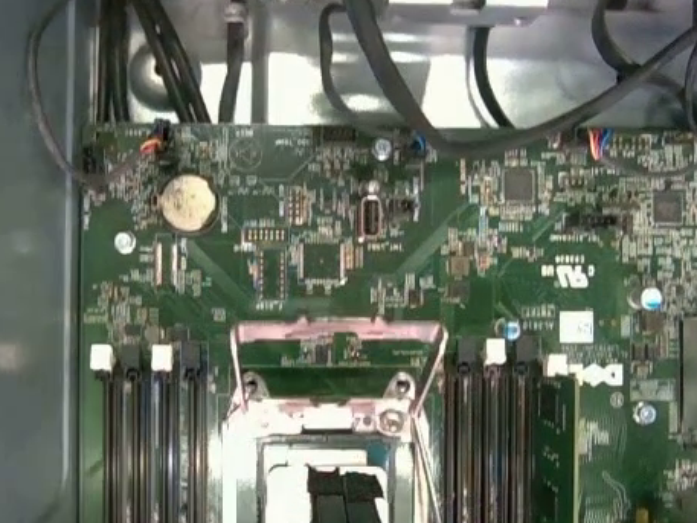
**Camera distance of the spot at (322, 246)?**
228mm

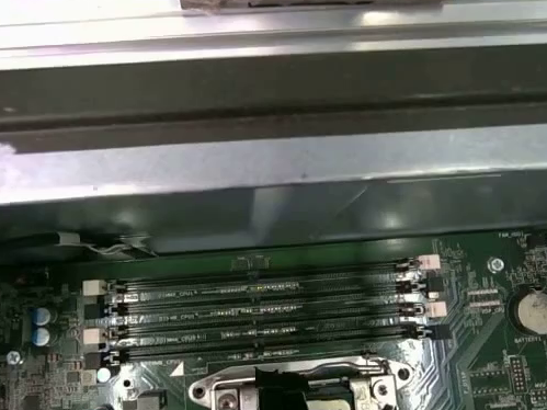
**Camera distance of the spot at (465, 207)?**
154mm

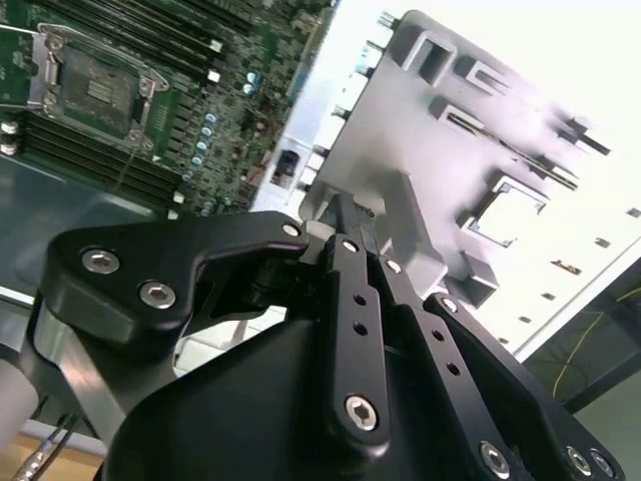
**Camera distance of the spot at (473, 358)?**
106mm

